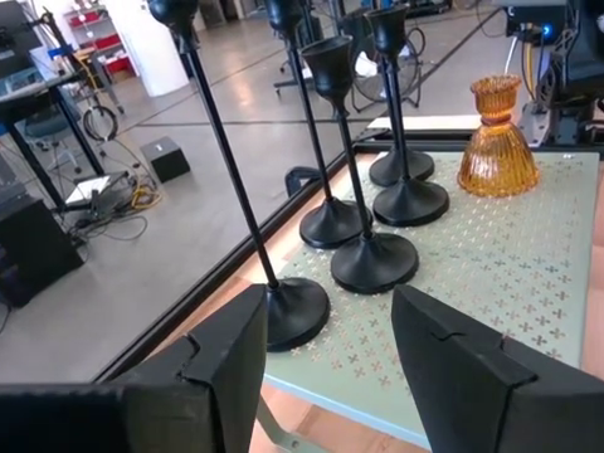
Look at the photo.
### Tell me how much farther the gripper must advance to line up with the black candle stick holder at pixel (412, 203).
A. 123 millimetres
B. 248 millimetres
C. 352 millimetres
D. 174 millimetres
B.

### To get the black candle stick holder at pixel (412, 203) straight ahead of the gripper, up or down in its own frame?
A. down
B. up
A.

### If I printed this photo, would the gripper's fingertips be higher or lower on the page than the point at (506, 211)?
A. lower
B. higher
A.

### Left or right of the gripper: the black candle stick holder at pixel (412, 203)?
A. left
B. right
B.

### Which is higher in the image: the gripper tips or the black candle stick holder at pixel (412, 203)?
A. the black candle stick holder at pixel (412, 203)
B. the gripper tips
A.

